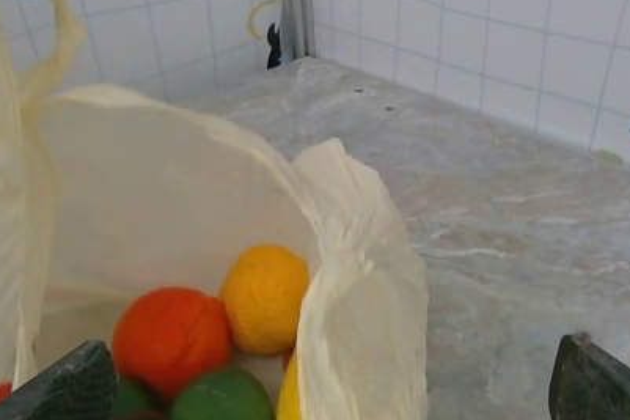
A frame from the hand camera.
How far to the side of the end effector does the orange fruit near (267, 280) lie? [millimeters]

Left 38 mm

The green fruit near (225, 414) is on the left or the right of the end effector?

Left

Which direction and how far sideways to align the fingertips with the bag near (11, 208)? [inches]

Left 5.5 in

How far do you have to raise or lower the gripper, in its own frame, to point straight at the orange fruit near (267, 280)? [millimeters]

Down 174 mm

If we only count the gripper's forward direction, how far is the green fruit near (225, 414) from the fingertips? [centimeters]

15.8 cm

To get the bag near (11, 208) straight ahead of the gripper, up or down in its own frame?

Down

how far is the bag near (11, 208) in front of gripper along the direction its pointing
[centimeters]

15.8 cm

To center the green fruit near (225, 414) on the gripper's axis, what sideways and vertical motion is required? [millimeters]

Left 54 mm, then down 196 mm

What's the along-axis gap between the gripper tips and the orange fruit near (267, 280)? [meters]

0.243 m

